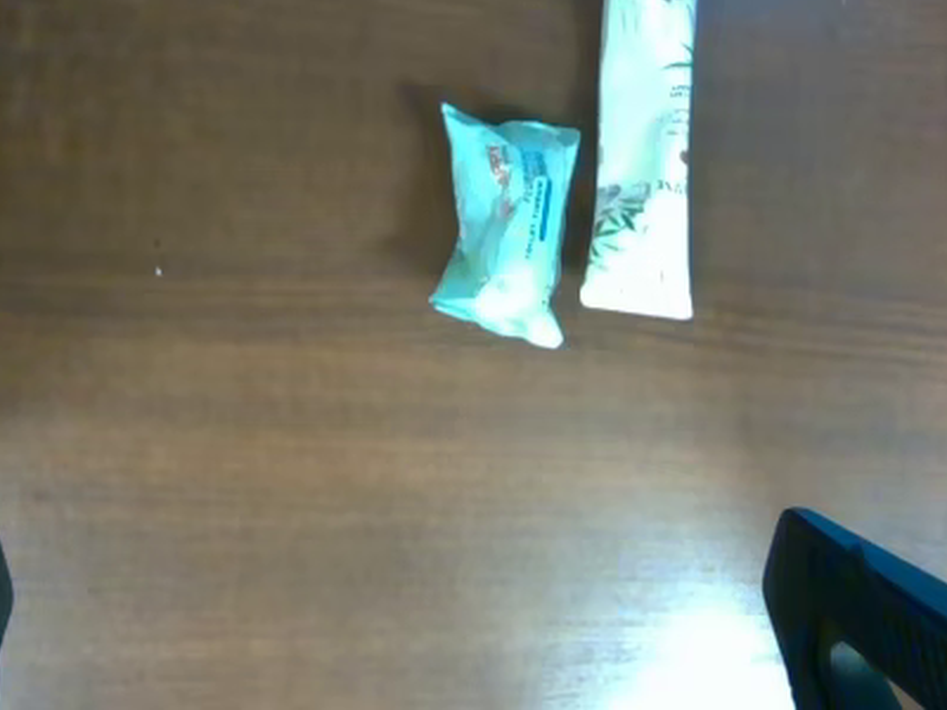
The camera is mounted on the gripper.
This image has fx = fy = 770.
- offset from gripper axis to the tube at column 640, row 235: Right 128 mm, down 80 mm.
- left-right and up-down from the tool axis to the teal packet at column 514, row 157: Right 62 mm, down 44 mm.
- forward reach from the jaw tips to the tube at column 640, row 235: 300 mm.
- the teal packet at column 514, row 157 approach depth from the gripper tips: 318 mm.
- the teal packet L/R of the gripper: Right.
